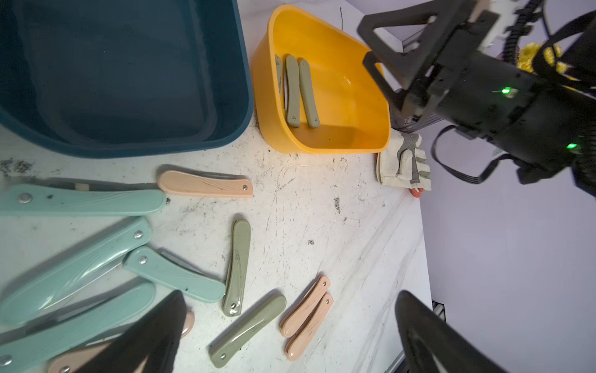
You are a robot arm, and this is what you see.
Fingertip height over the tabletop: 162 mm
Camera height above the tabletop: 241 mm
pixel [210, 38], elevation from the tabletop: 19 mm
